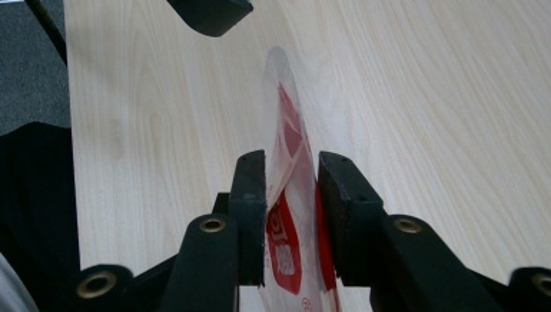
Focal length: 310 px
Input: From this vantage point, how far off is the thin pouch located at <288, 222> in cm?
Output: 8.8
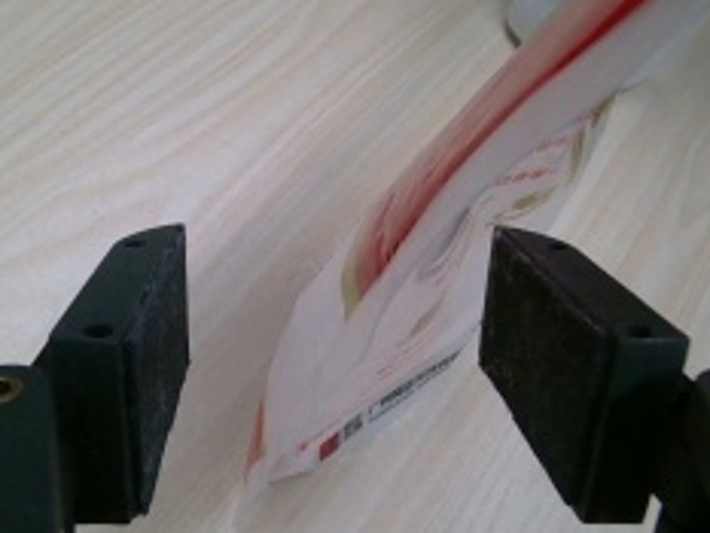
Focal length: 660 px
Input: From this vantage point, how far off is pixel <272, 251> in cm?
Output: 25.4
